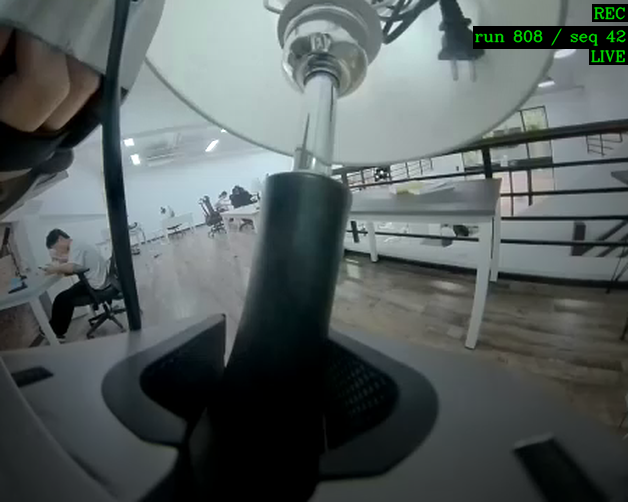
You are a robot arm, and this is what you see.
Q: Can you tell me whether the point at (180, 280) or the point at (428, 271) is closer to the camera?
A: The point at (428, 271)
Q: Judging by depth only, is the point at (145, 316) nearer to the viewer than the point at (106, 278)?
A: No
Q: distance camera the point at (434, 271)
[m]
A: About 1.78 meters
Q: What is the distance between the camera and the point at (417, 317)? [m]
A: About 1.35 meters
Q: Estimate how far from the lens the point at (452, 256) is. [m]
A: About 1.81 meters
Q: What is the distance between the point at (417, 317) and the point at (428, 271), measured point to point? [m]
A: About 0.63 meters
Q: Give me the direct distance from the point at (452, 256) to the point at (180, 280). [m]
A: About 3.28 meters
